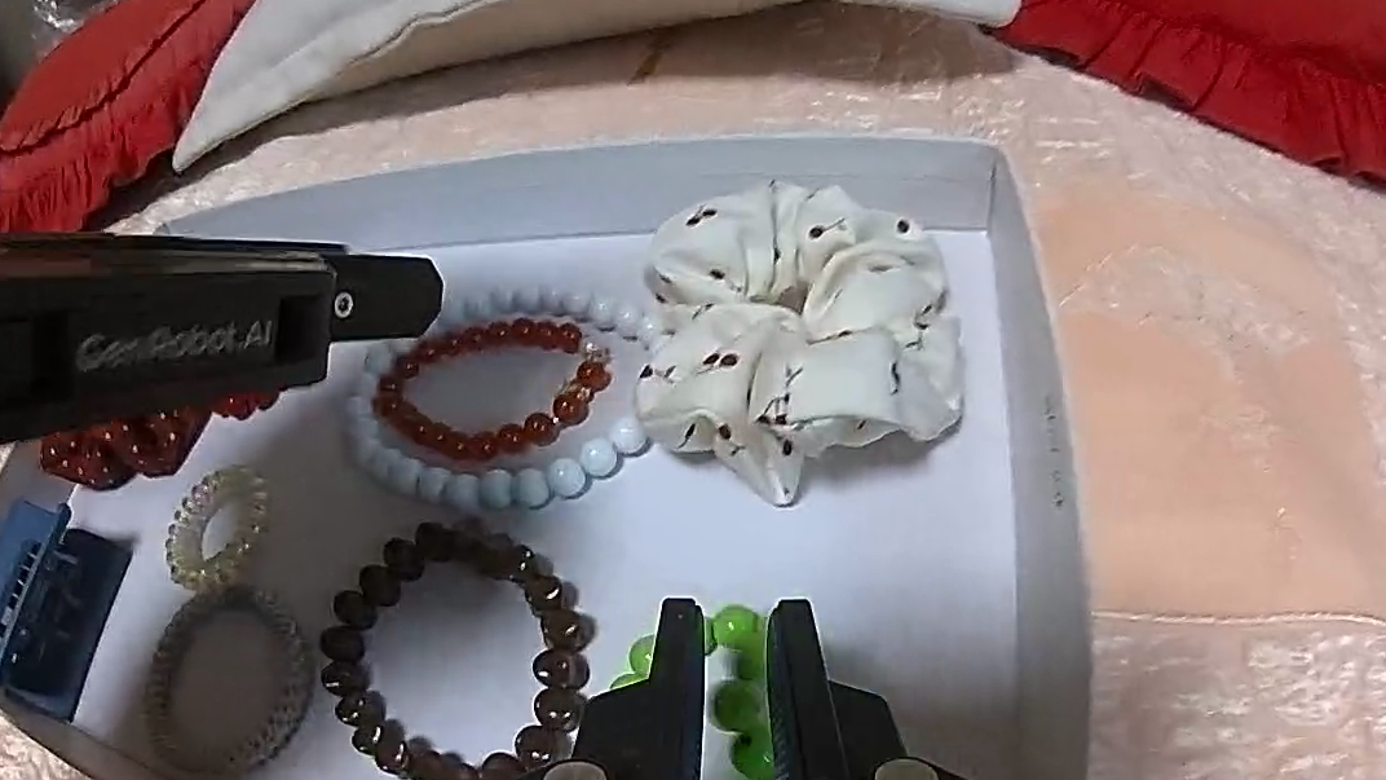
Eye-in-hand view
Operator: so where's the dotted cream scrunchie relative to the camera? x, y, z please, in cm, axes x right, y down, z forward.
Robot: 2.0, -2.8, 18.9
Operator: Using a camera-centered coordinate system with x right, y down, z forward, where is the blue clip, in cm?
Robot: -21.5, 5.1, 18.4
